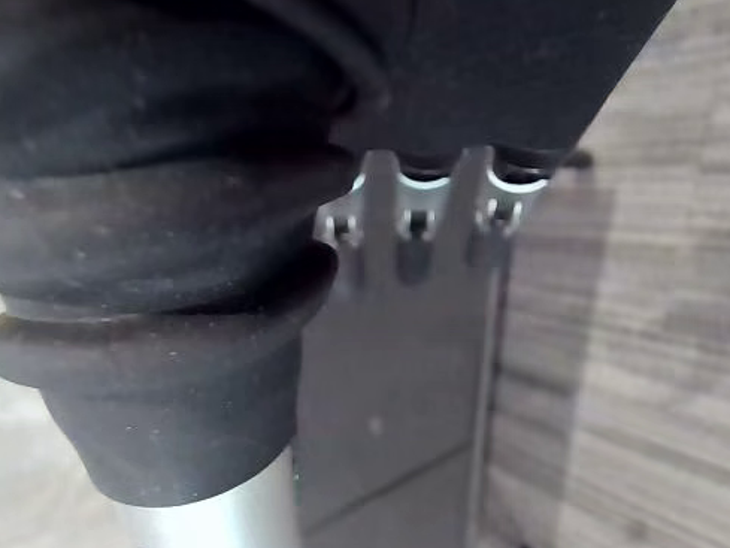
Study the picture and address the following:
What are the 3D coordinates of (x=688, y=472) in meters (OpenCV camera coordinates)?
(0.463, 0.284, 0.616)

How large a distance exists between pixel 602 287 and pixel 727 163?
0.713 ft

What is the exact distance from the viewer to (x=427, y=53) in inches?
2.52

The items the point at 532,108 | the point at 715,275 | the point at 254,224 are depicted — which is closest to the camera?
the point at 254,224

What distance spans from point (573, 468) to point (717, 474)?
0.218 metres

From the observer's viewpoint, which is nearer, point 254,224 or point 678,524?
point 254,224

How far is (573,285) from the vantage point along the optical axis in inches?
28.04

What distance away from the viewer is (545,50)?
6.8 cm

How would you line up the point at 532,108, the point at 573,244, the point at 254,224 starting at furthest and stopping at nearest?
the point at 573,244 > the point at 532,108 > the point at 254,224

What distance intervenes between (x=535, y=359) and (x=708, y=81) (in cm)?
46.4

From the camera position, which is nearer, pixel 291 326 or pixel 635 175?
pixel 291 326

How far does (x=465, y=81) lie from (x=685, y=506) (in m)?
0.803

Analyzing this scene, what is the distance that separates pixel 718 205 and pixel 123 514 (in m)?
0.685

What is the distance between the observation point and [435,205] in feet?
0.517

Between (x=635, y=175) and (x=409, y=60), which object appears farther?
(x=635, y=175)

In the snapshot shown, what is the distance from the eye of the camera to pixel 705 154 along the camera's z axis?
1.825ft

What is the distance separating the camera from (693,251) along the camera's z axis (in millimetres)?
579

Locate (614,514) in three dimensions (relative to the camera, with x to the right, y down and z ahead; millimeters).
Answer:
(413, 398, 714)

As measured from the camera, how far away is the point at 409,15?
0.057m

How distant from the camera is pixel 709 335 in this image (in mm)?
575

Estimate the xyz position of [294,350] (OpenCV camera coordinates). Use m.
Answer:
(-0.011, 0.012, 0.069)

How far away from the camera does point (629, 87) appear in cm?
61.3
